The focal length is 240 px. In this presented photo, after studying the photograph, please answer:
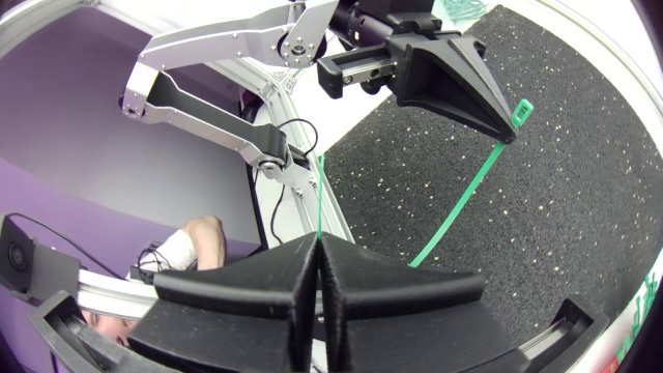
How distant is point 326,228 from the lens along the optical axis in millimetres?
426

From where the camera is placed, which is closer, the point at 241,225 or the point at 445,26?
the point at 445,26

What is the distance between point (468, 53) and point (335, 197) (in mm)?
376

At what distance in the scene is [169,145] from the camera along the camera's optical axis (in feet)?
4.528

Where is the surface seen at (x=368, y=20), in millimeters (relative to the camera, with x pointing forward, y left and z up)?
(146, -35, 115)

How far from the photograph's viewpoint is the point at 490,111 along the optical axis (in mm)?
107

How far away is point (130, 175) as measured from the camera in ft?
3.510

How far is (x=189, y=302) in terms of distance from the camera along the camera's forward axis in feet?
0.122

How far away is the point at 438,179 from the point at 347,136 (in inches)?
8.71

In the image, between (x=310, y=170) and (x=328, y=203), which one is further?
(x=310, y=170)

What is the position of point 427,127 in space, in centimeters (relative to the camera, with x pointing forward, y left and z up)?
(38.0, -18.6, 8.2)

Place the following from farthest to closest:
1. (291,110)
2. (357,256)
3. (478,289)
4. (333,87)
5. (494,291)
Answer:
(291,110) > (494,291) > (333,87) > (357,256) > (478,289)

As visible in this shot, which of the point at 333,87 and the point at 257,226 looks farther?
the point at 257,226

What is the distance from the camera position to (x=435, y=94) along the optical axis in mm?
148

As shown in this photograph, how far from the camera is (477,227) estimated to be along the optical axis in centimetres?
27.8

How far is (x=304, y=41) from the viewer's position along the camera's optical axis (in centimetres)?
18.9

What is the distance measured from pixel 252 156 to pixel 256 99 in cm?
53.5

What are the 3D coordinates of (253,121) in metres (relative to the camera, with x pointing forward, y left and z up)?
(0.849, 0.258, 0.201)

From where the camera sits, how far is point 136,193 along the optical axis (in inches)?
42.10

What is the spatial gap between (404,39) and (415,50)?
19mm

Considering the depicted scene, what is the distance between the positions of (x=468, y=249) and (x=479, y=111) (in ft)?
0.789

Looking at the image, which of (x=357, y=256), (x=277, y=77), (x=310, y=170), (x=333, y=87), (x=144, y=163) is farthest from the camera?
(x=144, y=163)

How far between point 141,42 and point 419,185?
6.552 ft
